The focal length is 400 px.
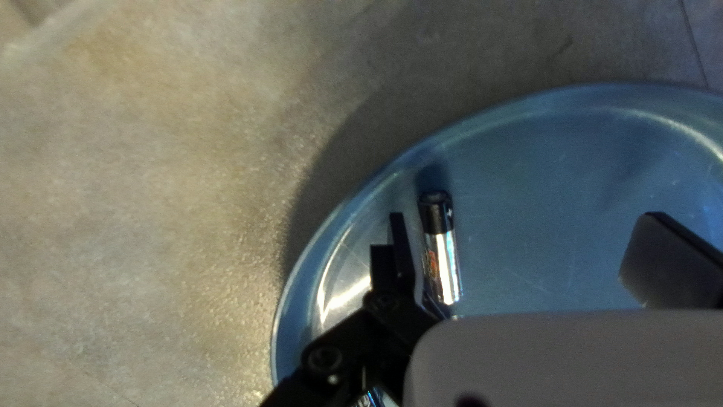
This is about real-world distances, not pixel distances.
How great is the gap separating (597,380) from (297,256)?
0.430 feet

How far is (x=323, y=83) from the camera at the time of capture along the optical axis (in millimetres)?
146

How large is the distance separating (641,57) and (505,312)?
12.4 centimetres

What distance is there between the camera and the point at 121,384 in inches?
8.18

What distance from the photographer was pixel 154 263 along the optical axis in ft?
0.58

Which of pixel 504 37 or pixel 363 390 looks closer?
pixel 363 390

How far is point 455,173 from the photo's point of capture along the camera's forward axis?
0.16 meters

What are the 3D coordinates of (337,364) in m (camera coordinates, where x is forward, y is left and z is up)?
(0.093, 0.005, -0.036)

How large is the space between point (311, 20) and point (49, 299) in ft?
0.56

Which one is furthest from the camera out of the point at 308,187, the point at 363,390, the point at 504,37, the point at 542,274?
the point at 542,274

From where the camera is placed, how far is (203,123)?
15.1cm

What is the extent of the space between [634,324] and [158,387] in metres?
0.22

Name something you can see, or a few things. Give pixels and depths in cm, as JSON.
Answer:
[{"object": "black-and-silver battery", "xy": [442, 252], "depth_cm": 16.9}]

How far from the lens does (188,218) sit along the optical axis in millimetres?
168

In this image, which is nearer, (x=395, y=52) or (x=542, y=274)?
(x=395, y=52)

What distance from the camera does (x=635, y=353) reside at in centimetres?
7.2

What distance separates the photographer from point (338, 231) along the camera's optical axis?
0.16 m

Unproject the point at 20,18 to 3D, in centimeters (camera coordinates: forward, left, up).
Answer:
(13.2, 11.3, 6.4)
